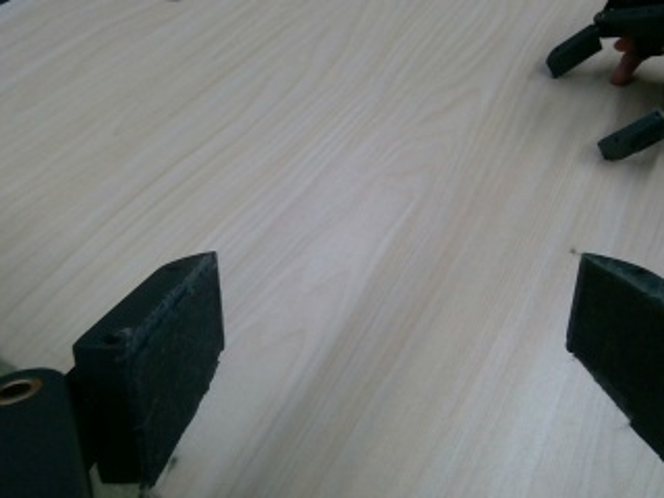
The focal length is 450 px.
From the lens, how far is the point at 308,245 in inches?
10.48

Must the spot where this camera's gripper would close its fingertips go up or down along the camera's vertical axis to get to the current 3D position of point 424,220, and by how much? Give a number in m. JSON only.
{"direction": "up", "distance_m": 0.025}

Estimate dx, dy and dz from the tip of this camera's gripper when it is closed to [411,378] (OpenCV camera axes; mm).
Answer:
(25, 58, 114)

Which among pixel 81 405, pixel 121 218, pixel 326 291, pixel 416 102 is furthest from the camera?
pixel 416 102

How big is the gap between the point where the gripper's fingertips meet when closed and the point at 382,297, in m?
0.139

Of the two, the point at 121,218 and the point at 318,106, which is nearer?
the point at 121,218

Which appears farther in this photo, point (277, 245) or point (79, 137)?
point (79, 137)

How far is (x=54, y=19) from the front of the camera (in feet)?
1.219

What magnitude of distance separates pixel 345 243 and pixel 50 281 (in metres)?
0.162

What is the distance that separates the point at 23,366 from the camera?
0.741 feet

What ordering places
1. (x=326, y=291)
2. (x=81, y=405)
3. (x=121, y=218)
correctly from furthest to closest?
(x=121, y=218) > (x=326, y=291) > (x=81, y=405)

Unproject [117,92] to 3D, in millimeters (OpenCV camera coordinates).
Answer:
(-153, -112, 330)

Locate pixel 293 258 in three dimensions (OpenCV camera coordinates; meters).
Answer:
(-0.022, 0.005, 0.261)

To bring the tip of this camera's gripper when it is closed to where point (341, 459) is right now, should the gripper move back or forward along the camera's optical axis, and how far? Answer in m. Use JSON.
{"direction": "forward", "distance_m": 0.094}

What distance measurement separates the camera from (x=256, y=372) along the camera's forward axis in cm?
22.7

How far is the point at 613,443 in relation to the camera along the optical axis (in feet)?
0.698

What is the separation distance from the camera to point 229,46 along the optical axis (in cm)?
36.4

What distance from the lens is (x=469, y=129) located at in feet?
1.061

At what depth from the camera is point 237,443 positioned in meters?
0.210

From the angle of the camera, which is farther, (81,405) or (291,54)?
(291,54)

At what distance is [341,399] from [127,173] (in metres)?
0.193

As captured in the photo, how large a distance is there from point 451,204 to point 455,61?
153 mm

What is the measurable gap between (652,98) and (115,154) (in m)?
0.409

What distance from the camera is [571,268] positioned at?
10.38 inches

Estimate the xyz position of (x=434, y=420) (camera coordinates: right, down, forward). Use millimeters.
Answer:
(50, 83, 217)

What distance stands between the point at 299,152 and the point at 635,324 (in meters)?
0.253

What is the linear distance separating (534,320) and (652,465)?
0.282 feet
